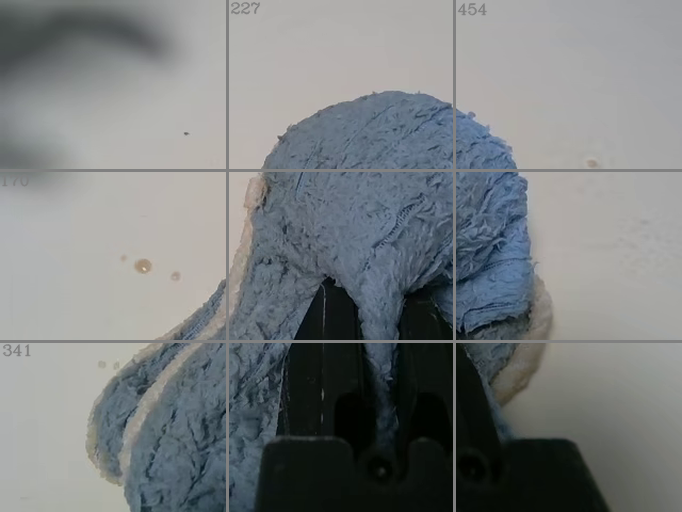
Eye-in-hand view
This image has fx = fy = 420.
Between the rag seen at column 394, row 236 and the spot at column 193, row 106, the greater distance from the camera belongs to the spot at column 193, row 106.
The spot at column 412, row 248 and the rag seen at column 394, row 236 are 5 millimeters apart.
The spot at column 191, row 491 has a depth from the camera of 93 millimeters.
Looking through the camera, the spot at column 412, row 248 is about 99 millimeters away.
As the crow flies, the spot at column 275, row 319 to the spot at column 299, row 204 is 31 millimeters.
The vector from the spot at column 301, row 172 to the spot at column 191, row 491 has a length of 81 millimeters.
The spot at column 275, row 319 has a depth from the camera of 107 millimeters.
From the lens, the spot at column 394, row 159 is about 105 millimeters away.
